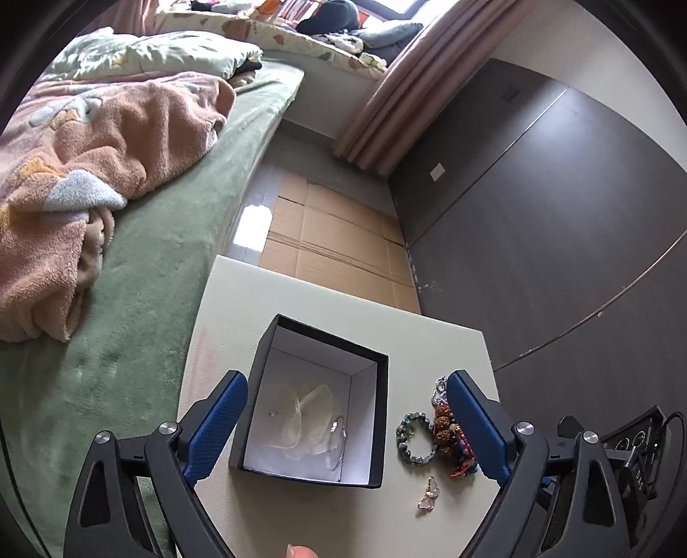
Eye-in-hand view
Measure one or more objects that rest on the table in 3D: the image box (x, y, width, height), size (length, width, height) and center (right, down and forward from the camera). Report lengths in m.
1. black open box: [229, 315, 159, 173]; [0.115, 0.109, 0.056]; [-0.025, 0.102, 0.185] m

